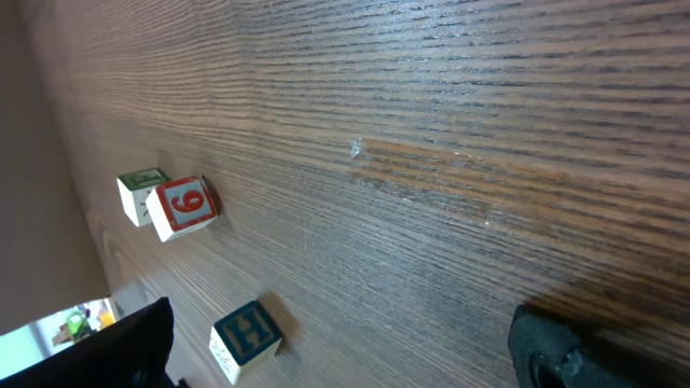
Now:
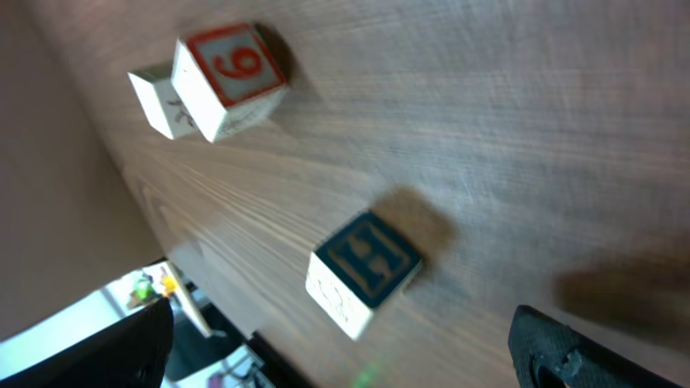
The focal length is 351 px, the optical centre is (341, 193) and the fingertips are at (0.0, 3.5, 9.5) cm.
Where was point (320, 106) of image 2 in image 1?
[233, 234]
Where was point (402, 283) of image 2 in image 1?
[266, 351]
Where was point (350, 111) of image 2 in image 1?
[247, 243]
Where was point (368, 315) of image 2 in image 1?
[237, 369]
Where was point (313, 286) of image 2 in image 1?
[212, 345]
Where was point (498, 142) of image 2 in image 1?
[308, 284]
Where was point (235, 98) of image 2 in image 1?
[181, 224]
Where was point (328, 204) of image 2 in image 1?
[236, 289]
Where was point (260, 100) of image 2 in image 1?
[198, 224]
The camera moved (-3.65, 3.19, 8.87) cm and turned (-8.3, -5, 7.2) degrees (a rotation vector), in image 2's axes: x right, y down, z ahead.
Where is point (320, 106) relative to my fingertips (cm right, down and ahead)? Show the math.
In image 1: (233, 234)
Lens distortion: small
With the camera's turn undone = (233, 234) rotated by (8.3, 5, -7.2) degrees = (269, 194)
Parallax in y = 194 - 106 = 88 px
Pixels from centre = 194 - 193 = 1 px
Depth = (focal length * move down - pixels from centre * move ahead) / parallax = (351 * 3.19 - 1 * 8.87) / 88 = (1119.69 - 8.87) / 88 = 1110.82 / 88 = 12.6 cm
Right of the camera = (x - centre x) * depth / focal length = (320 - 341) * 12.6 / 351 = -0.8 cm
Down from the camera = (y - centre y) * depth / focal length = (106 - 193) * 12.6 / 351 = -3.1 cm
Offset = (right, down, depth) - fingertips = (-0.8, -3.1, 12.6) - (0.0, 3.5, 9.5) = (-0.8, -6.6, 3.1) cm
Between the fingers? no
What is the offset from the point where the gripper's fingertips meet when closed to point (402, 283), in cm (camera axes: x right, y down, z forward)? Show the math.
In image 1: (266, 351)
Lens distortion: small
With the camera's turn undone = (266, 351) rotated by (8.3, 5, -7.2) degrees = (316, 297)
Parallax in x = 316 - 402 = -86 px
Pixels from centre = 316 - 341 = -25 px
Depth = (focal length * move right - pixels from centre * move ahead) / parallax = (351 * (-3.65) - (-25) * 8.87) / (-86) = (-1281.15 - (-221.75)) / (-86) = -1059.4 / (-86) = 12.3 cm
Right of the camera = (x - centre x) * depth / focal length = (402 - 341) * 12.3 / 351 = 2.1 cm
Down from the camera = (y - centre y) * depth / focal length = (283 - 193) * 12.3 / 351 = 3.2 cm
Offset = (right, down, depth) - fingertips = (2.1, 3.2, 12.3) - (0.0, 3.5, 9.5) = (2.1, -0.3, 2.8) cm
Between the fingers? no
